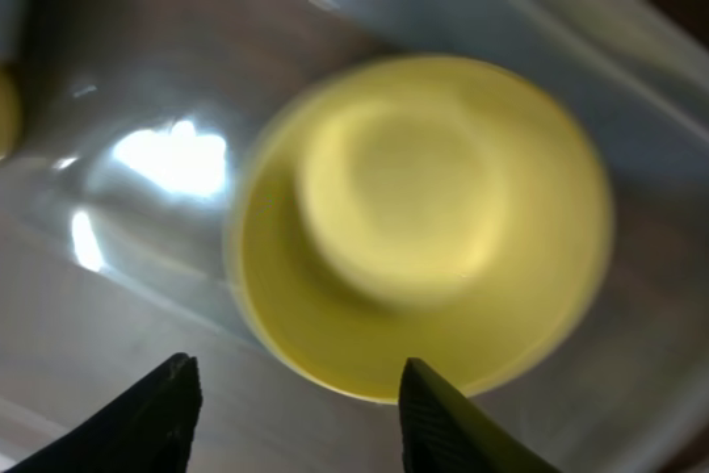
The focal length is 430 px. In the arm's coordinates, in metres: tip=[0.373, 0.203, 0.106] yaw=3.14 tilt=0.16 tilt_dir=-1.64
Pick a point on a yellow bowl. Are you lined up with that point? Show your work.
Yellow bowl: at (331, 317)
Where the gripper would land: (292, 265)
Error right in the picture ≈ 0.016 m
Error up in the picture ≈ -0.023 m
Picture right, in the arm's axes = (cos(yaw), sin(yaw)) = (cos(3.14), sin(3.14)) = (-1.000, 0.002)
Picture up, in the arm's axes = (-sin(yaw), cos(yaw)) = (-0.002, -1.000)
Move = error right * picture right + error up * picture up = 0.016 * (-1.000, 0.002) + (-0.023) * (-0.002, -1.000) = (-0.016, 0.023) m
Target = tip + move = (0.373, 0.203) + (-0.016, 0.023) = (0.357, 0.226) m
Length of the move = sqrt((-0.016)^2 + 0.023^2) = 0.028 m
Lined up (within 0.02 m)? 0.028 >= 0.02, so no
